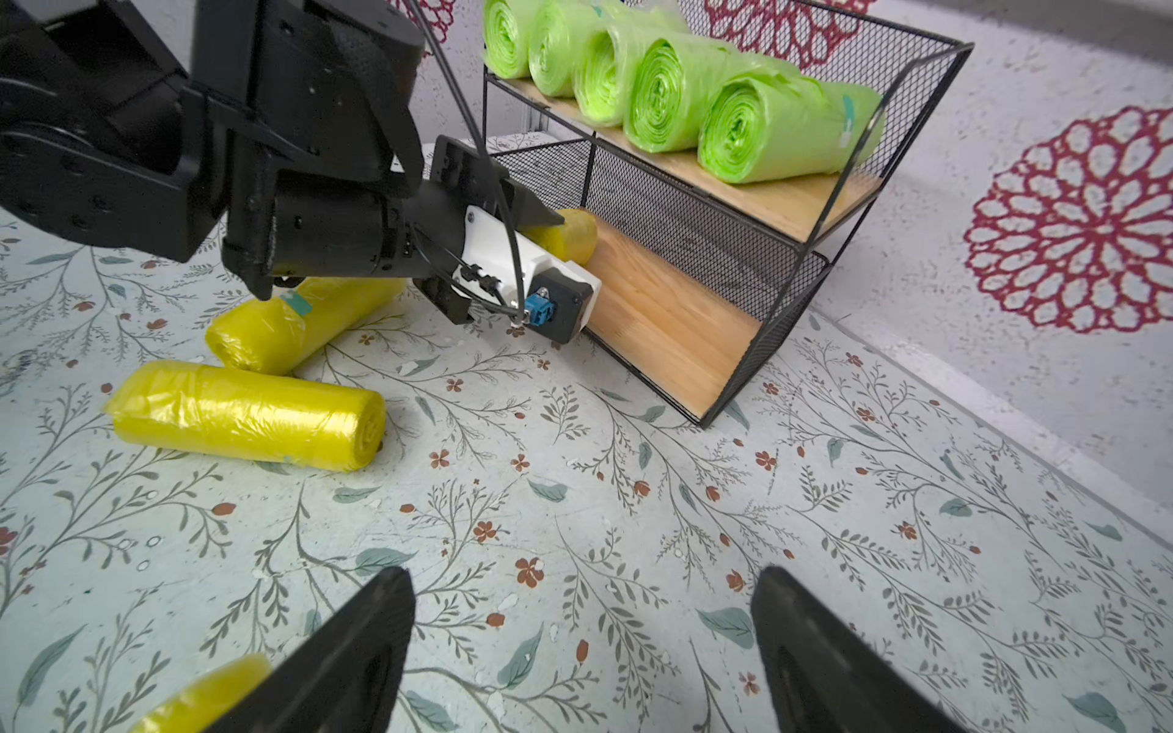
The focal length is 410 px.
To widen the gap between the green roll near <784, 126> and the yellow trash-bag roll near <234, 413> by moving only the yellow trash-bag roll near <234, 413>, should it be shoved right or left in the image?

left

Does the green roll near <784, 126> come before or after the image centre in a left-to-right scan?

after

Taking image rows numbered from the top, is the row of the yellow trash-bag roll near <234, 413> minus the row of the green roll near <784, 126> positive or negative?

positive

